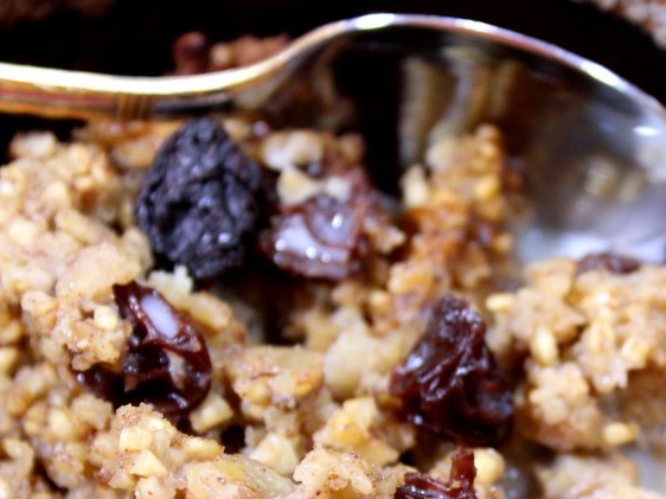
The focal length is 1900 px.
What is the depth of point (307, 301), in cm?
17.2
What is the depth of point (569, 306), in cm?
17.0
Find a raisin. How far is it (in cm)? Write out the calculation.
Pixel: (200, 200)
Opposite edges: (200, 117), (200, 279)
Span in the image = 279 - 117 = 162 px
Physical span: about 1.4 cm
Distance = focal length * physical span / span in the image = 1900 * 1.4 / 162 = 16.4 cm
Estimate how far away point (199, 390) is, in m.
0.157
